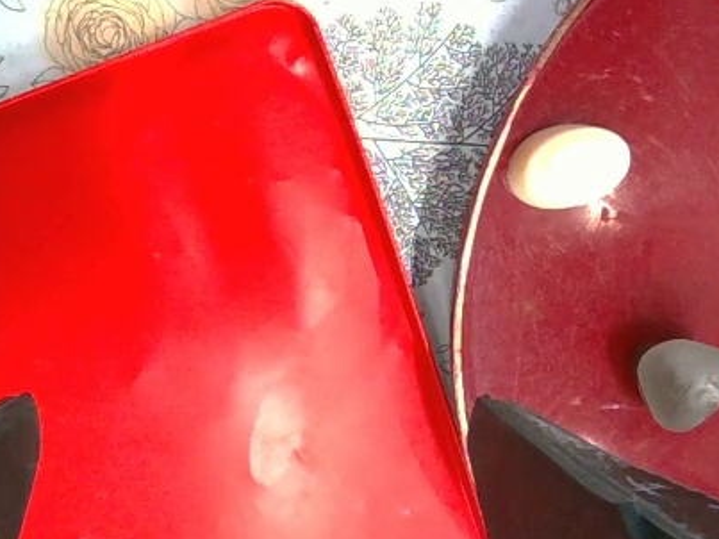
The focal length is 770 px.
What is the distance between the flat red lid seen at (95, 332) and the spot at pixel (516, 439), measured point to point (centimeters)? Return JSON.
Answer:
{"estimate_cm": 16.0}
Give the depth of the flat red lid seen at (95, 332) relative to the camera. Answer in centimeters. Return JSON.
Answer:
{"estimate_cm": 24.1}
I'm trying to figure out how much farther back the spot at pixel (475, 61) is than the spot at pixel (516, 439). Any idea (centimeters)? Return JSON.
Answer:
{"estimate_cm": 13.5}
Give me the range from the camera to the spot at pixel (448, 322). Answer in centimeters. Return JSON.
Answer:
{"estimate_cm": 27.1}
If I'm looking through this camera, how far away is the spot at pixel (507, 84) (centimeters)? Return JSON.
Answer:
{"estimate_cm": 26.4}
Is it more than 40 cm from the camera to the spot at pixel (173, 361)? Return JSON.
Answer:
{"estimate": false}
